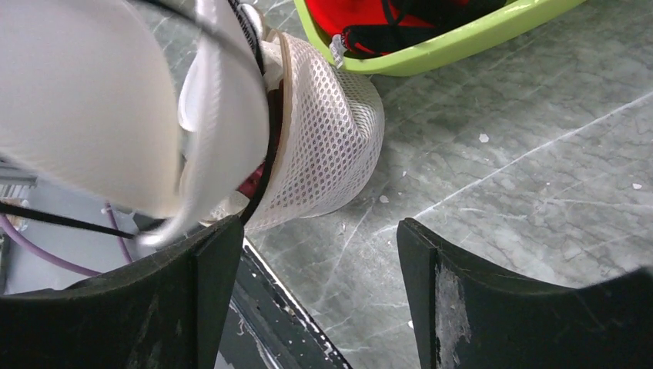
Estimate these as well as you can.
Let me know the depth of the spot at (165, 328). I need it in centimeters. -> Approximately 7.9 cm.
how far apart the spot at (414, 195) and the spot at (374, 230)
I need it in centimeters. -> They're about 4.7 cm apart.
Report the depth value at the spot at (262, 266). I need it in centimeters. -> 35.5 cm or so.
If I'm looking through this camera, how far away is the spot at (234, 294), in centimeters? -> It's 36.8 cm away.
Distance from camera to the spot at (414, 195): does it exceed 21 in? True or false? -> False.
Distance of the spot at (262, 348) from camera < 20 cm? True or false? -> False.
